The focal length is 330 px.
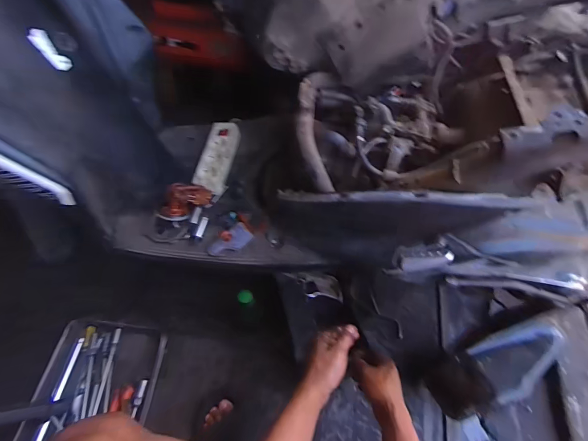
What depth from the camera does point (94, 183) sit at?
592 millimetres

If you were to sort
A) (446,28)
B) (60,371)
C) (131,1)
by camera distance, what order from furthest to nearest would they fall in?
(131,1)
(60,371)
(446,28)

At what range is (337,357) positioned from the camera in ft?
1.64

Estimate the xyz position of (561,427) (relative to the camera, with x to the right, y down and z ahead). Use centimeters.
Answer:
(62.7, 48.6, 76.7)

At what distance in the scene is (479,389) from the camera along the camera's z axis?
1.954ft

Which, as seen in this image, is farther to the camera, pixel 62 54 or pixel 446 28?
pixel 446 28

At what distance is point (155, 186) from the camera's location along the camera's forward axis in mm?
687

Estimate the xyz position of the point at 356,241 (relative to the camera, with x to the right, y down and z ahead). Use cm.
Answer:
(9.9, 3.3, 52.1)

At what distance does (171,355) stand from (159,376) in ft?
0.16

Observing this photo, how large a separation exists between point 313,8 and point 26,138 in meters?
0.46

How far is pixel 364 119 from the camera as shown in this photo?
53.2cm

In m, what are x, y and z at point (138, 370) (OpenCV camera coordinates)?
(-0.368, 0.356, 0.775)

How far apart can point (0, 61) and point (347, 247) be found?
0.54 m

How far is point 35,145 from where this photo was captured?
486 mm

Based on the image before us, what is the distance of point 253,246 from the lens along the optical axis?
2.072 ft

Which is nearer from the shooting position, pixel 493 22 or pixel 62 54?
pixel 62 54

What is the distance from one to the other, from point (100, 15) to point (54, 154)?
0.23m

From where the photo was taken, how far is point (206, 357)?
30.91 inches

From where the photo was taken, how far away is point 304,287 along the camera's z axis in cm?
64.6

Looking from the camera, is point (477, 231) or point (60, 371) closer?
point (477, 231)

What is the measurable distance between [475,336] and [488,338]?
2.6 cm

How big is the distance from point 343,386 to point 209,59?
1.09 meters

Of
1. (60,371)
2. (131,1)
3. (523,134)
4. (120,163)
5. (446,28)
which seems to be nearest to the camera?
(523,134)
